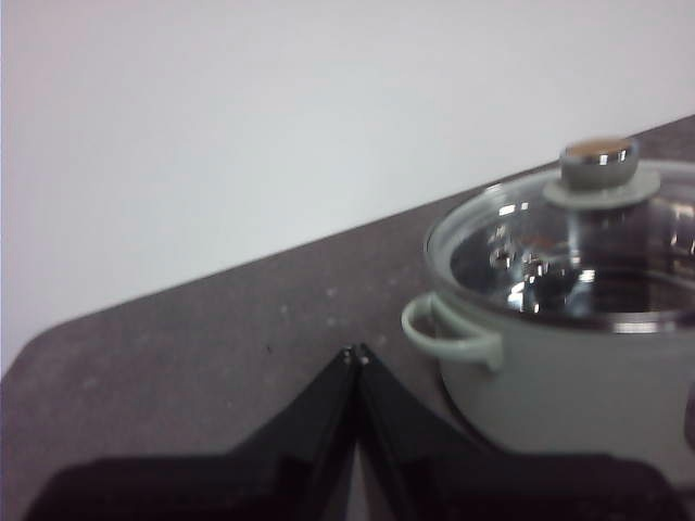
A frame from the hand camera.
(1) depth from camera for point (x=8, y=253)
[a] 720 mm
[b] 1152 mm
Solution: [a] 720 mm
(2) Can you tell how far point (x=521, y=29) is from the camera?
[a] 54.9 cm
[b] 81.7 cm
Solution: [b] 81.7 cm
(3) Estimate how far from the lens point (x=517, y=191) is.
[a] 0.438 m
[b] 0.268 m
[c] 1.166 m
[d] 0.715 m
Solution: [a] 0.438 m
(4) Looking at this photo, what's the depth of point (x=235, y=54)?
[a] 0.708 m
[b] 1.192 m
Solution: [a] 0.708 m
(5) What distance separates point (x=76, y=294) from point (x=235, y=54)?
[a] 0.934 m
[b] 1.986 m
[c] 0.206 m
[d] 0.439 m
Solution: [d] 0.439 m
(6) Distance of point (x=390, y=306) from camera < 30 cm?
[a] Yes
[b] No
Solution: [b] No
